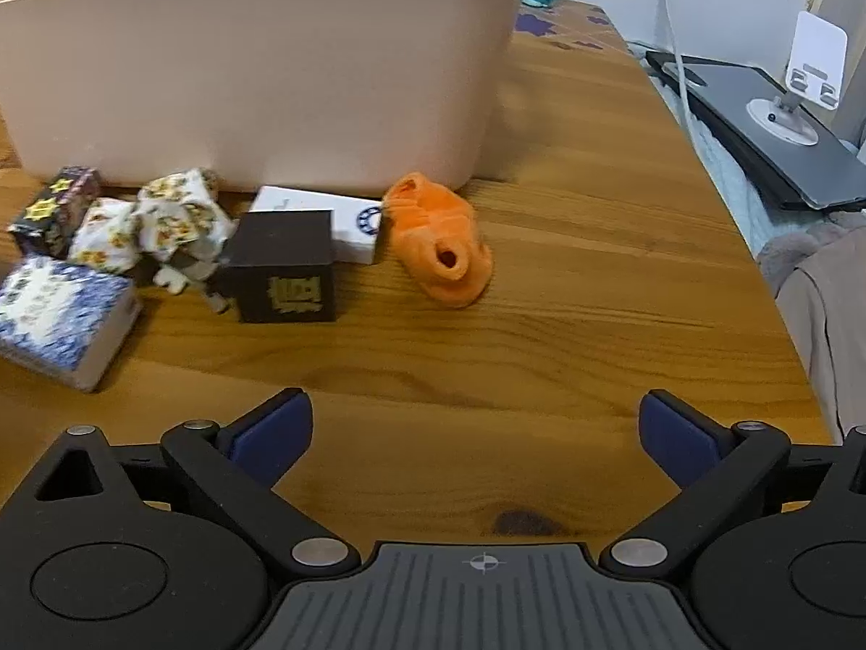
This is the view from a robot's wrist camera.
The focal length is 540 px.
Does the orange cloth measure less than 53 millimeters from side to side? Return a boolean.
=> True
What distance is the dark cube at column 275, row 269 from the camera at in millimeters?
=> ~186 millimeters.
